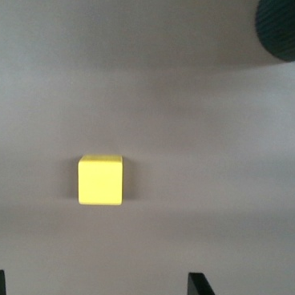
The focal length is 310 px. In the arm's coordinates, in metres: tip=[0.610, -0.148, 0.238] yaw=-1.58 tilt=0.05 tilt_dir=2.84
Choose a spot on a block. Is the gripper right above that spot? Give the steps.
Block: pixel (100, 179)
Going straight down, the gripper lands at: (111, 192)
Gap right in the image ≈ -0.011 m
Gap up in the image ≈ 0.015 m
Image right, in the arm's axes = (cos(yaw), sin(yaw)) = (cos(-1.58), sin(-1.58)) = (-0.009, -1.000)
Image up, in the arm's axes = (-sin(yaw), cos(yaw)) = (1.000, -0.009)
Move = gap right × image right + gap up × image up = -0.011 × (-0.009, -1.000) + 0.015 × (1.000, -0.009) = (0.015, 0.011) m
Goal = tip + move = (0.610, -0.148) + (0.015, 0.011) = (0.625, -0.137) m
Distance to move = √(0.015² + 0.011²) = 0.019 m
Lined up (within 0.02 m)? 0.019 < 0.02, so yes
